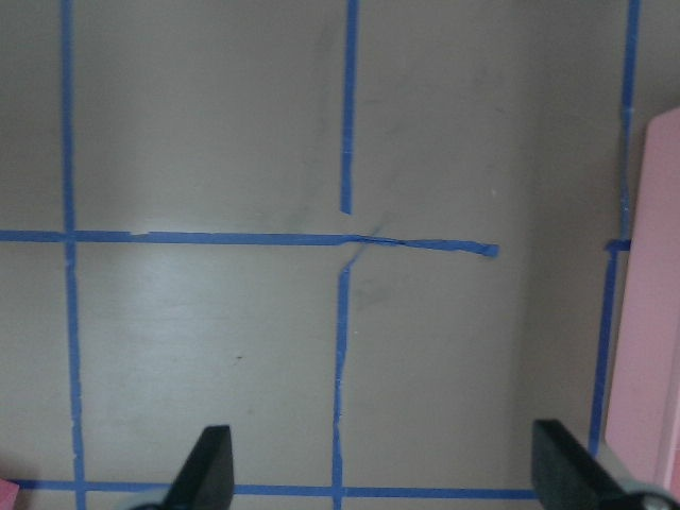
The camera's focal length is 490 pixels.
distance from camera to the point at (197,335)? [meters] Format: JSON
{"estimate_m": 0.447}
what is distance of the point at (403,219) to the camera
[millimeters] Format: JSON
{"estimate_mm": 433}
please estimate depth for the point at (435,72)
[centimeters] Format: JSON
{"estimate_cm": 41.8}
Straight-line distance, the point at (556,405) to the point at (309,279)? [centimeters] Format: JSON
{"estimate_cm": 25.5}
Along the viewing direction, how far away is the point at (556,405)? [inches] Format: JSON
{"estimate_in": 17.9}
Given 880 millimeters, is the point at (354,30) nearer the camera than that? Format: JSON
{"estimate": true}
